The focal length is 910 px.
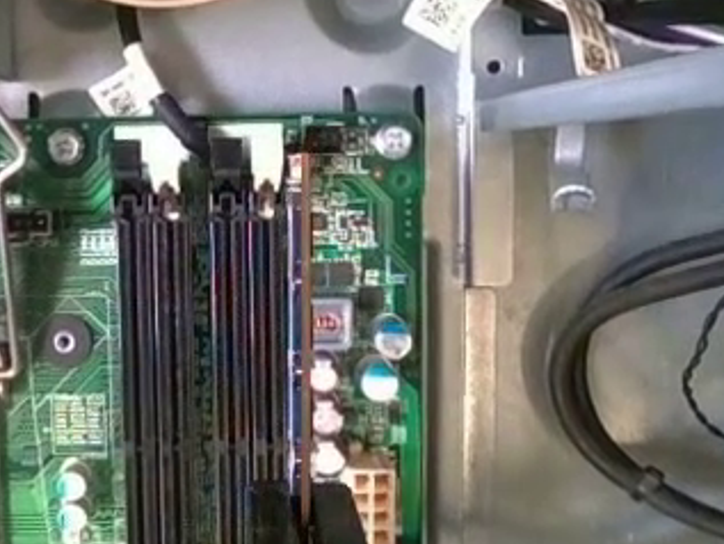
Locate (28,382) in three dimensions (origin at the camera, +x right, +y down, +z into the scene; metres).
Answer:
(-0.075, 0.025, 0.196)

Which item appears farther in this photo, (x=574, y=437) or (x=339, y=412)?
(x=574, y=437)

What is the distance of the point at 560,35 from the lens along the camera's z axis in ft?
0.683

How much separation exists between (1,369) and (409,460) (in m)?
0.094

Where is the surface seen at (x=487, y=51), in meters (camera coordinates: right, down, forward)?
(0.028, -0.050, 0.207)

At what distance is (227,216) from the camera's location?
19.1 cm

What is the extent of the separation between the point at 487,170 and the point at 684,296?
0.061m

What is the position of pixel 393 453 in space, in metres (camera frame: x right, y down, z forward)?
(0.007, 0.041, 0.209)

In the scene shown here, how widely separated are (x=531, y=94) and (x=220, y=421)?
95 millimetres

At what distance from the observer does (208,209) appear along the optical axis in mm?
193

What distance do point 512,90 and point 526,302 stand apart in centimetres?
5.1

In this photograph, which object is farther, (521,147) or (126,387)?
(521,147)

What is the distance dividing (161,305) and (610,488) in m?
0.121

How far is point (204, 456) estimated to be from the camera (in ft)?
0.653

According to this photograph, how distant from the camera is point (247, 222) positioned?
19.2cm

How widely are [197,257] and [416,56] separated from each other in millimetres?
69

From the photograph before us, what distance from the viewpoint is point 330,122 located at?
0.199 meters

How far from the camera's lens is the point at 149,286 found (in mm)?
193

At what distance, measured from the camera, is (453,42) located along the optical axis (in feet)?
0.589

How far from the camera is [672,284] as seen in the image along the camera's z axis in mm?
215

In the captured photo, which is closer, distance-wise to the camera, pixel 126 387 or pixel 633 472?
pixel 126 387
